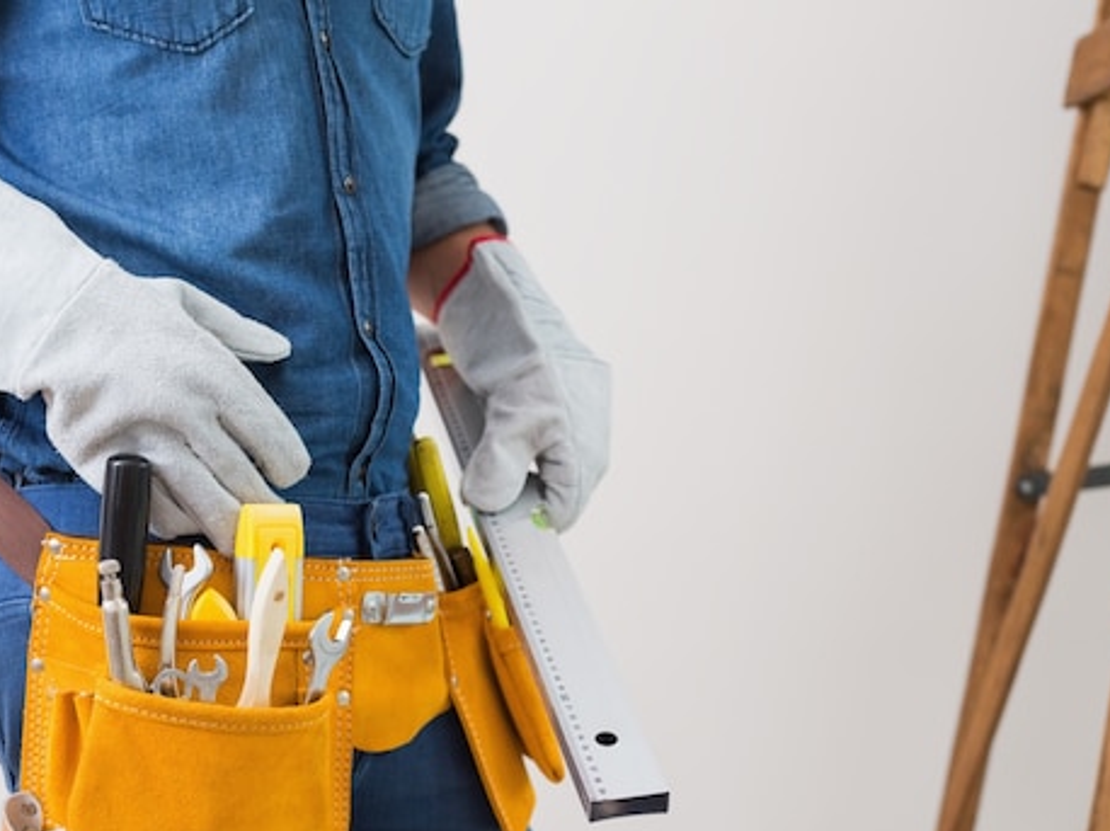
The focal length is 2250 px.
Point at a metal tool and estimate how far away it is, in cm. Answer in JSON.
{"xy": [553, 628], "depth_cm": 145.9}
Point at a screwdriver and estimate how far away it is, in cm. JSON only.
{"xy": [127, 519], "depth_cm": 120.6}
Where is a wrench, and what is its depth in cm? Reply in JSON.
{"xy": [180, 599], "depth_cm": 121.4}
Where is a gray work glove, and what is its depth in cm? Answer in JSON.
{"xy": [90, 350], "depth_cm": 119.4}
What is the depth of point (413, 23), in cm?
143.2
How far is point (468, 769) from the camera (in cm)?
146.1
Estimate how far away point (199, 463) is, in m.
1.230
